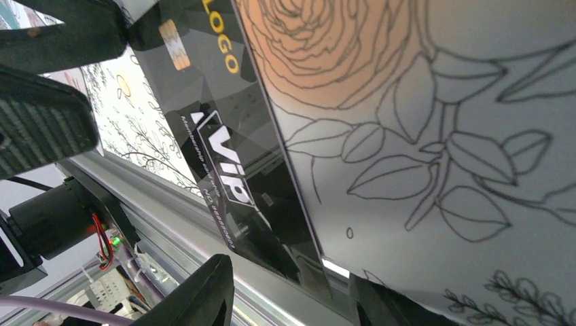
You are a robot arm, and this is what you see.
Query: distance from point (195, 216) to point (43, 252) (inches)?
Result: 9.0 inches.
Query: Point (86, 34) is how far from point (372, 261) (inches)?
Result: 3.9 inches.
Query: camera to point (68, 276) distance pls
Report lengths in inches.
Result: 23.7 inches.
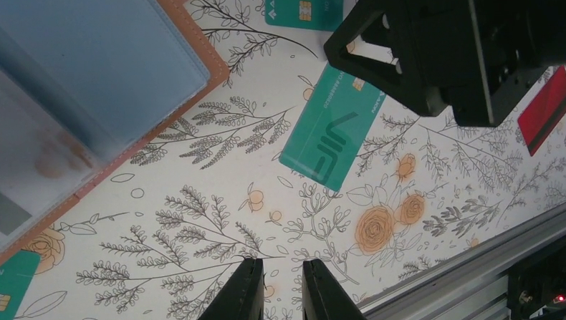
Query: distance from point (531, 232) to point (184, 306) (inches)?
Result: 15.0 inches.
Query: Point (169, 156) is how far from point (468, 187) (inches)?
Result: 10.4 inches.
Query: camera to point (468, 187) distance pls
Report lengths in inches.
Result: 11.3 inches.
